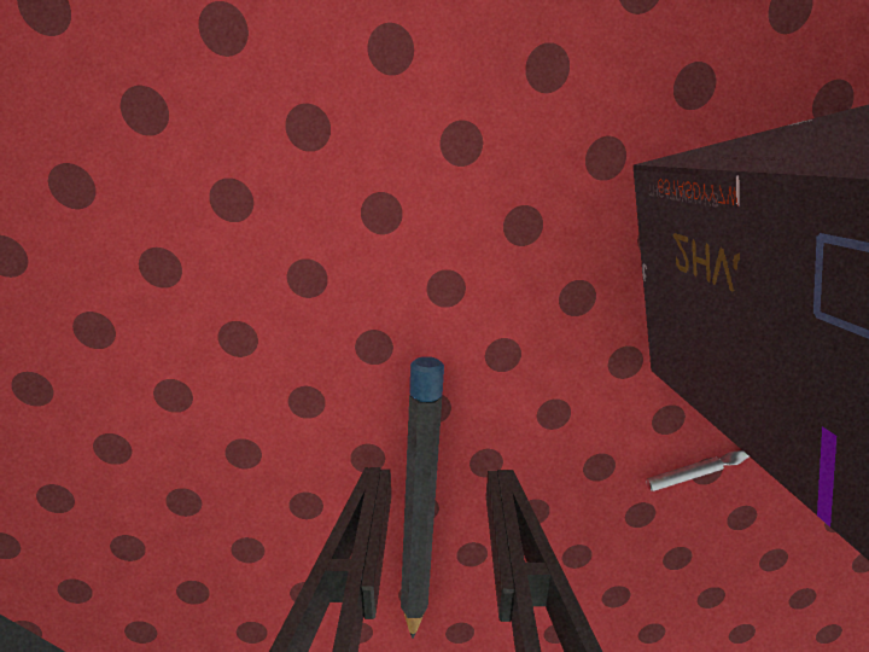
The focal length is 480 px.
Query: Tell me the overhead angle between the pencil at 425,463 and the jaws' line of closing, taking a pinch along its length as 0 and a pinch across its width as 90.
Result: about 87°
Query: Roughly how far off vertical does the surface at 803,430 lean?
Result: about 0°
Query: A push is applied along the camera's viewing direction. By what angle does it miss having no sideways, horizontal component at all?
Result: about 20°
